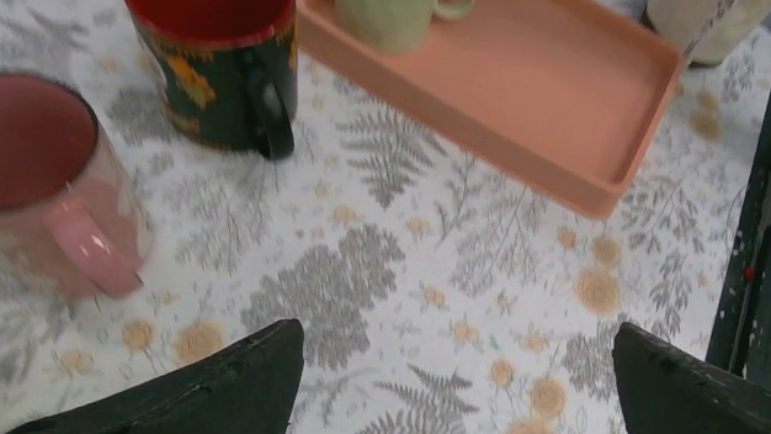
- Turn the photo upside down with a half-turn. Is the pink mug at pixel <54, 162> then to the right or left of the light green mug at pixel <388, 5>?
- right
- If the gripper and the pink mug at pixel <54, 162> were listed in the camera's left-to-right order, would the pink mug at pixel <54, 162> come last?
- no
